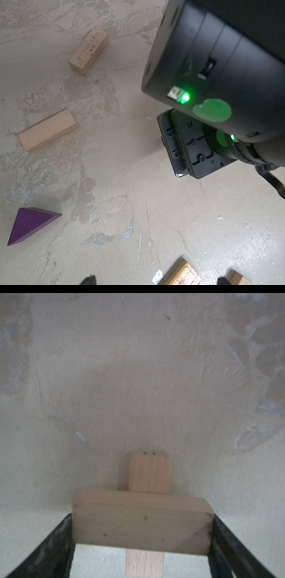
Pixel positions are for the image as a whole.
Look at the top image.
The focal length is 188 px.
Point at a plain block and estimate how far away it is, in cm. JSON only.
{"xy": [48, 131], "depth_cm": 26.3}
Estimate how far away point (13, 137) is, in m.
0.271
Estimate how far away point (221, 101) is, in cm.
7.0
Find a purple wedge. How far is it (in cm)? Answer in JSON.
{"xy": [30, 225], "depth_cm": 22.3}
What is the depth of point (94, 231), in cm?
25.6
